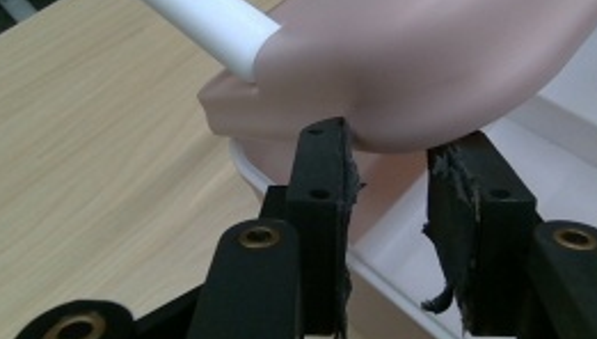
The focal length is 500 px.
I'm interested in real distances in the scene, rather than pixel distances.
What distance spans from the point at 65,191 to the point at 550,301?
37.8cm

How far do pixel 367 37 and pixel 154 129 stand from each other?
1.099ft

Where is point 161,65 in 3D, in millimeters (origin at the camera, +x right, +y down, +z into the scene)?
(-118, -91, 441)

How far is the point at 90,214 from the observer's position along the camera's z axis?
368mm

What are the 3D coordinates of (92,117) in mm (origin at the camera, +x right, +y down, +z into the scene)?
(-166, -43, 419)

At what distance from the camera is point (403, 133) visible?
0.315 feet

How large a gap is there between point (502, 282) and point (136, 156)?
350 mm

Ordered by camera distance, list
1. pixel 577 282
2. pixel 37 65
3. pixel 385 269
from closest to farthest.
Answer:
pixel 577 282 → pixel 385 269 → pixel 37 65

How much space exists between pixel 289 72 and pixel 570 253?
7.5 cm

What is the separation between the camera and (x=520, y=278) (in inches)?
2.97

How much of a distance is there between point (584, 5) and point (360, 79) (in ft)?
0.151

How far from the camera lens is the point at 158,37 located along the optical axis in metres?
0.462

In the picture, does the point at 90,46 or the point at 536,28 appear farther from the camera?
the point at 90,46

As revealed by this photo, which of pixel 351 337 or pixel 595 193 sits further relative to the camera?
pixel 351 337

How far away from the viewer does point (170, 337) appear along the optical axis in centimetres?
6.8

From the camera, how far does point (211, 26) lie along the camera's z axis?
0.136m

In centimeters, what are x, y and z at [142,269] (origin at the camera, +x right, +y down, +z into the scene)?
(-9.9, 6.4, 33.6)

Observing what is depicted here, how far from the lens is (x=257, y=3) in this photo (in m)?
0.468

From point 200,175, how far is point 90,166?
0.089 metres

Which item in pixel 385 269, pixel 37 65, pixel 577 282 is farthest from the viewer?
pixel 37 65

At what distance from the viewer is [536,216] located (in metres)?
0.073

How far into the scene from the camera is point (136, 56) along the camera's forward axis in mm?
454

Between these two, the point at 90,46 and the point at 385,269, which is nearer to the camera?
the point at 385,269
